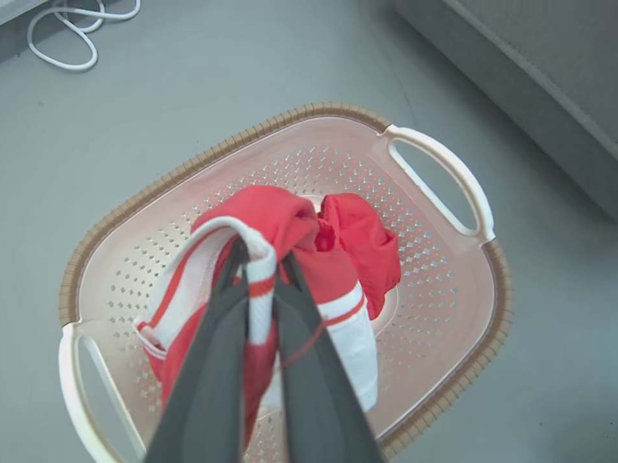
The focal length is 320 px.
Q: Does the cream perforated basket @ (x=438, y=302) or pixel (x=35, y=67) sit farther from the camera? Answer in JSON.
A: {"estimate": "pixel (x=35, y=67)"}
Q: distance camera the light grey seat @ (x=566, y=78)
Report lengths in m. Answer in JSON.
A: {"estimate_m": 0.310}
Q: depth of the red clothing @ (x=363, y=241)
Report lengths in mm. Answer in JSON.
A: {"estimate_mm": 281}
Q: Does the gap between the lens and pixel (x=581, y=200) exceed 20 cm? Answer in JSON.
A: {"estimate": true}
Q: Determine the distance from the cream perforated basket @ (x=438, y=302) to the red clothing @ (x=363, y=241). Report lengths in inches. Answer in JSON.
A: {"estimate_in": 3.3}
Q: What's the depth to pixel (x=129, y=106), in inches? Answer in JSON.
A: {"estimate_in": 16.3}
